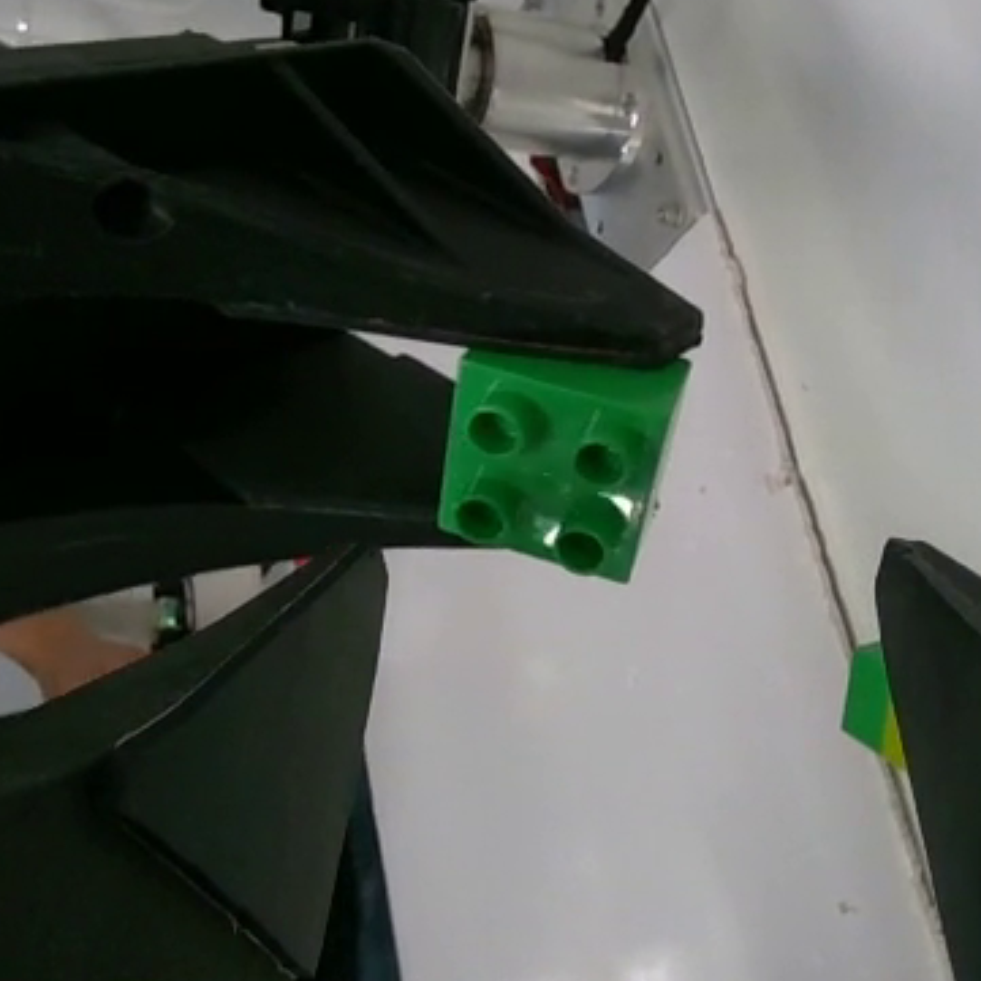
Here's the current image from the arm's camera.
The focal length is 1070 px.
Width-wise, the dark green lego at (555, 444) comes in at 3.1 cm.
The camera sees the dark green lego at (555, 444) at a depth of 15.7 cm.
